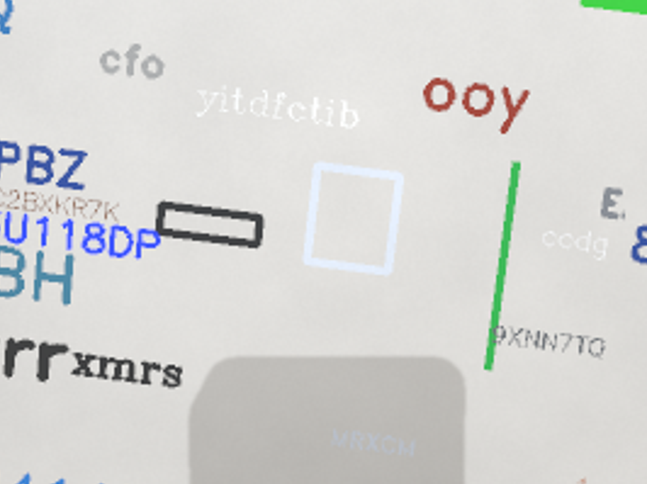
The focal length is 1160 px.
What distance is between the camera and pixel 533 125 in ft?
0.803

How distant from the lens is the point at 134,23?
252 millimetres

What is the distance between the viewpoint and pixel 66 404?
27.2cm

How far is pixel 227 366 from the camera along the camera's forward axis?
0.265 m
